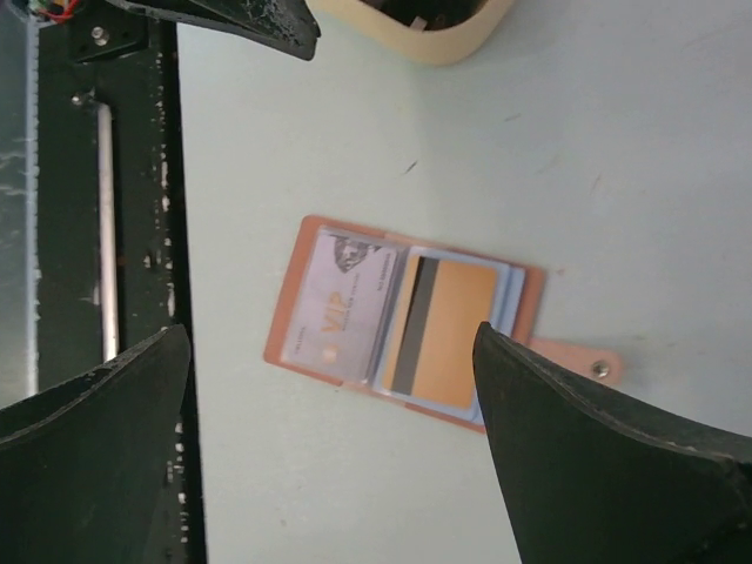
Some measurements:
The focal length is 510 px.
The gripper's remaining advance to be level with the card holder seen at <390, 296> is 11.6cm.
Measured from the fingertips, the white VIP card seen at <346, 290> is 18.4cm away.
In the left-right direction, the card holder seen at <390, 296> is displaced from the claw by 3.8cm to the right.
